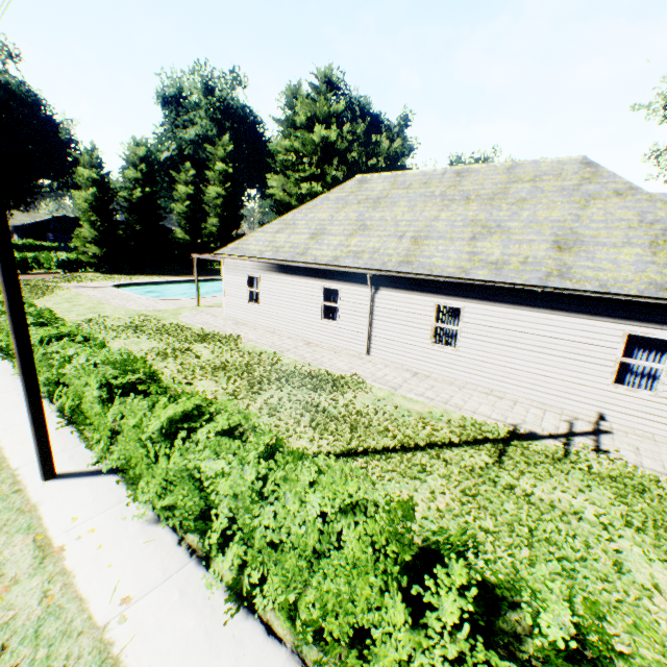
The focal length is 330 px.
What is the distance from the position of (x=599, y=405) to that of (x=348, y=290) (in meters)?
8.81

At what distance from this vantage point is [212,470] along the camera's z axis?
13.3 ft

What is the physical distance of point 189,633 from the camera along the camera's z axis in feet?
12.0

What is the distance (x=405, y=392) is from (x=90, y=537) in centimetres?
797

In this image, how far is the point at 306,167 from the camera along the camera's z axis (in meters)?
41.0

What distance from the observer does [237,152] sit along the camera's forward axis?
53281 millimetres

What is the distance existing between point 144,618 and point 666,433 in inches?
452

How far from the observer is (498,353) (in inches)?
412

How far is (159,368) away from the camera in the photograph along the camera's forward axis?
1105cm

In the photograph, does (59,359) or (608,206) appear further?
(608,206)

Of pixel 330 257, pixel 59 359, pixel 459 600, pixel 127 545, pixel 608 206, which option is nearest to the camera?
pixel 459 600

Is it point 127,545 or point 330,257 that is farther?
point 330,257

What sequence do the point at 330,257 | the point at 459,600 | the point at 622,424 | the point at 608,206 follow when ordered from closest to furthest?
1. the point at 459,600
2. the point at 622,424
3. the point at 608,206
4. the point at 330,257

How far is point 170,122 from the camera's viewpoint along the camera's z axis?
48719 millimetres

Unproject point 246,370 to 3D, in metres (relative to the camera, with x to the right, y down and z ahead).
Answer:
(-2.92, 1.24, 11.20)

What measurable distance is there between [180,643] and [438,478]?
4699 mm

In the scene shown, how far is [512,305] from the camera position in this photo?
32.8 feet

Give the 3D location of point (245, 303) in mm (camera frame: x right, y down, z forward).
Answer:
(-4679, -1578, 17719)

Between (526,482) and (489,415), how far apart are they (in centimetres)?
275

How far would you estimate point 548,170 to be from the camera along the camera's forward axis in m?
12.5

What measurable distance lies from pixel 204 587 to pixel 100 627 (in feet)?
3.52

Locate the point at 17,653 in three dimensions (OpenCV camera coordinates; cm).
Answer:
(-321, 326, 339)

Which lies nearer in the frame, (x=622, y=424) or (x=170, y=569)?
(x=170, y=569)
